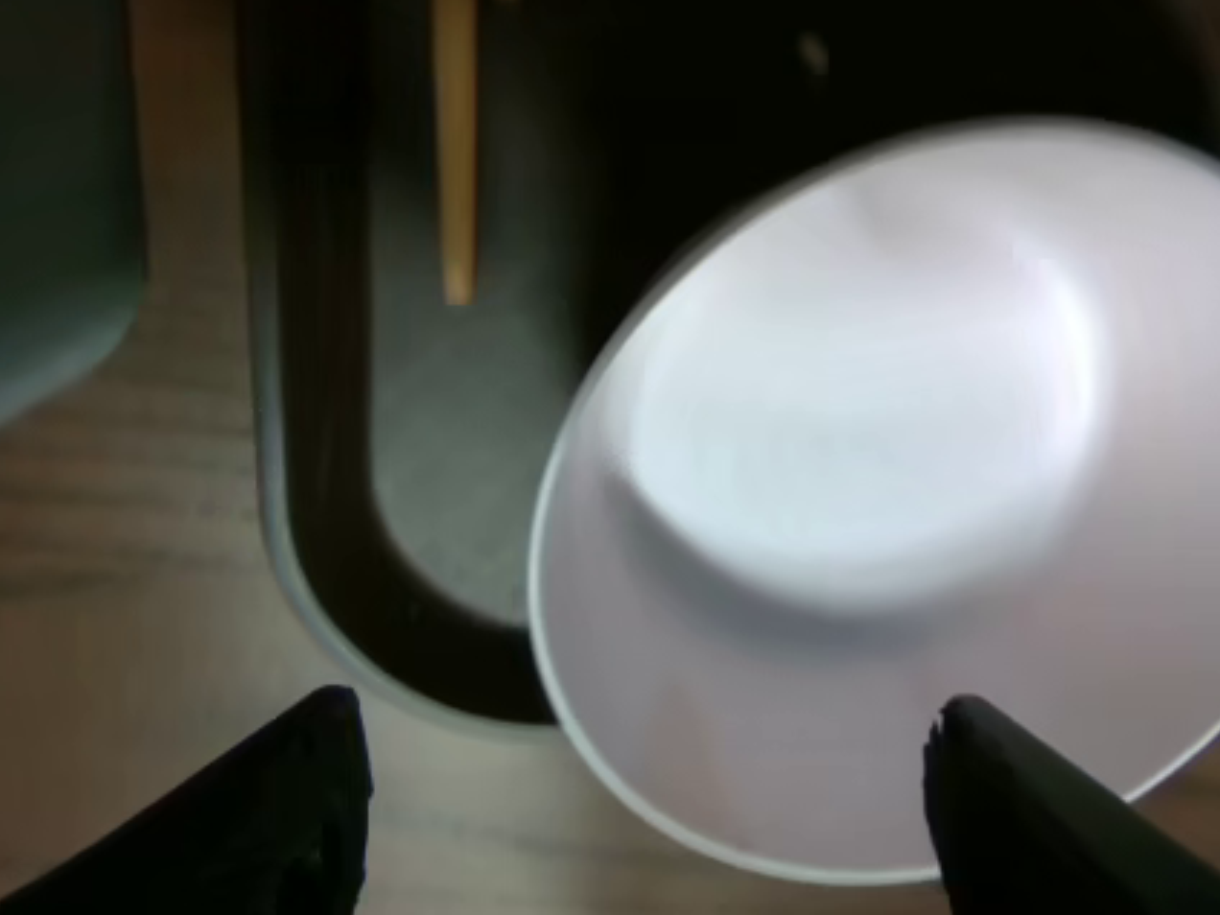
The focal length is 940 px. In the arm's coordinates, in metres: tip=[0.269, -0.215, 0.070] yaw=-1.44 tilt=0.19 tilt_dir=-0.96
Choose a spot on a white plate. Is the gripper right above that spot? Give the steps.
White plate: at (953, 464)
Where the gripper would land: (591, 521)
Offset right in the image: about 0.071 m
Offset up in the image: about -0.006 m (as if seen from straight overhead; perspective puts the point's pixel above the landing spot)
Image right, in the arm's axes = (cos(yaw), sin(yaw)) = (cos(-1.44), sin(-1.44)) = (0.130, -0.991)
Image up, in the arm's axes = (-sin(yaw), cos(yaw)) = (0.991, 0.130)
Move = offset right * image right + offset up * image up = 0.071 * (0.130, -0.991) + (-0.006) * (0.991, 0.130) = (0.003, -0.071) m
Target = tip + move = (0.269, -0.215) + (0.003, -0.071) = (0.272, -0.286) m
Length of the move = sqrt(0.003^2 + (-0.071)^2) = 0.071 m
Lined up (within 0.02 m)? 0.071 >= 0.02, so no
